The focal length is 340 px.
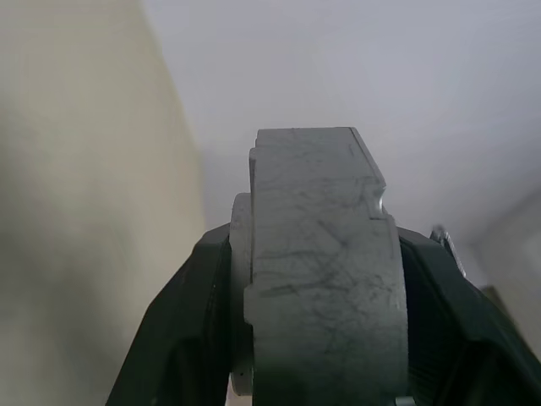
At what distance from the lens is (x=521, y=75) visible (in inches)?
29.83

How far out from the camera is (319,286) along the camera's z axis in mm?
63

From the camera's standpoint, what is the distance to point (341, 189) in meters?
0.076

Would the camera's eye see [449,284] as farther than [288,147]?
No

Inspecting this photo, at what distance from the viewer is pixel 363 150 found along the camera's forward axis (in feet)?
0.294

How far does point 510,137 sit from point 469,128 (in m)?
0.134

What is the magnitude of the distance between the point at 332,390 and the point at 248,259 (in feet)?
0.104

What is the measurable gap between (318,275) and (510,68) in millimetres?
923

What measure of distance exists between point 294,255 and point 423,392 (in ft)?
0.128

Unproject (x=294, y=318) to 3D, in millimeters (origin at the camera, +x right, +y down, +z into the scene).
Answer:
(4, 21, 61)

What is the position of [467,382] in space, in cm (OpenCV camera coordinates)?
(3.5, 3.2, 6.0)

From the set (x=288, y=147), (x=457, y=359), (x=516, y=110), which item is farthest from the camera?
(x=516, y=110)

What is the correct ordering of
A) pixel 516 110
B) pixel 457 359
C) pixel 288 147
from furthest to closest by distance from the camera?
pixel 516 110, pixel 288 147, pixel 457 359

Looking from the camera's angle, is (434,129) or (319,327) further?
(434,129)

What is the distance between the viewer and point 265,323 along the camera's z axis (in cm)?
6.0

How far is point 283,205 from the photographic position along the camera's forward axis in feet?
0.238

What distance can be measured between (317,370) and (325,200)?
0.112ft

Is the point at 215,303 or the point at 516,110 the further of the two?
the point at 516,110

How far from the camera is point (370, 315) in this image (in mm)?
61

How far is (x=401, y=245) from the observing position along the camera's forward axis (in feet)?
0.248

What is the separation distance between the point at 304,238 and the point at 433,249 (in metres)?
0.030

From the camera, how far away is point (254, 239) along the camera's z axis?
6.8 cm

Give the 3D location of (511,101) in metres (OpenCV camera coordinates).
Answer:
(0.570, -0.247, 0.785)
